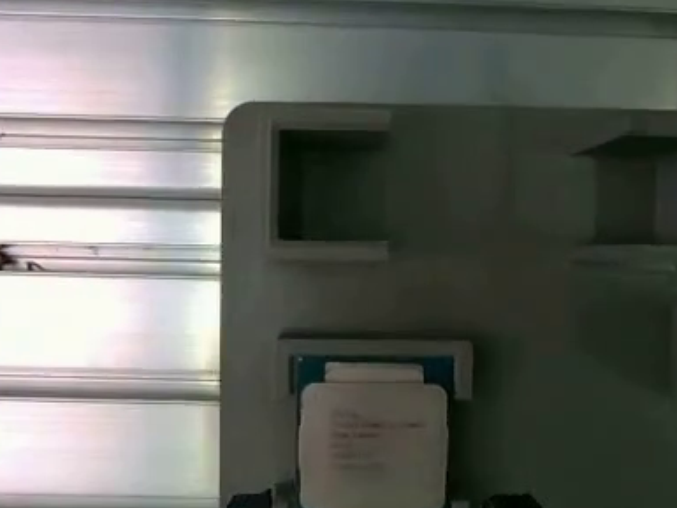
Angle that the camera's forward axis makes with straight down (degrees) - 2°
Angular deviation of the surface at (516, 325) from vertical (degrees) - 89°
